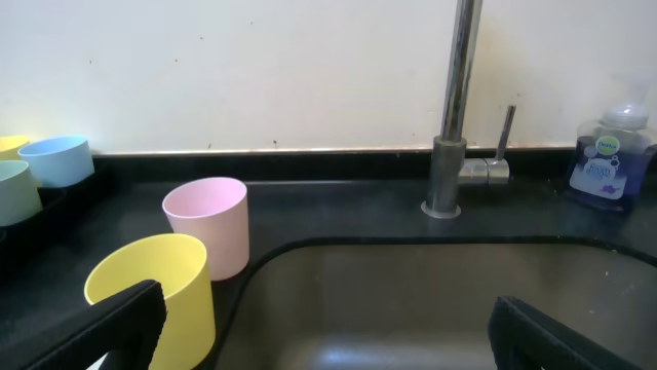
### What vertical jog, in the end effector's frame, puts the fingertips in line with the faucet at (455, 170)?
Down: 8.2 cm

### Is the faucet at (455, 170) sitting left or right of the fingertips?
Right

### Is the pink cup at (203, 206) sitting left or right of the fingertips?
Left

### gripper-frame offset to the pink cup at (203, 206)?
Left: 12.9 cm; down: 10.0 cm; forward: 21.8 cm

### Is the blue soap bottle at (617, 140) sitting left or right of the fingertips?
Right

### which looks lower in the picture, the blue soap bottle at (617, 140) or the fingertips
The fingertips

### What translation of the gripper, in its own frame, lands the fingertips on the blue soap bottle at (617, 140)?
Right: 32.2 cm; down: 5.4 cm; forward: 29.4 cm

